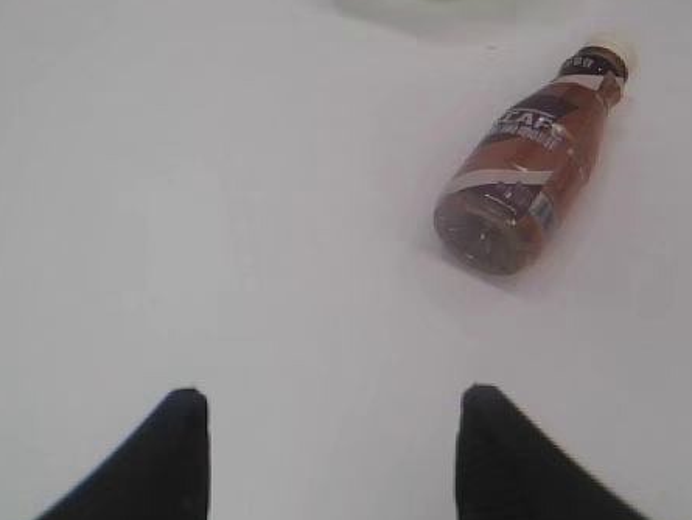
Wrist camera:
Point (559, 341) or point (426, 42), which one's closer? Depth-wise, of point (426, 42) and point (559, 341), the nearer is point (559, 341).
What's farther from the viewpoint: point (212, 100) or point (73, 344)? Of point (212, 100) and point (73, 344), the one farther from the camera is point (212, 100).
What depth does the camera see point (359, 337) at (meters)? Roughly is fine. The estimated depth of point (359, 337) from the camera is 0.39m.
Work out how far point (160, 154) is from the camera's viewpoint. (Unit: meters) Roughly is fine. From the viewpoint of this photo, point (160, 154) is 0.47m away.
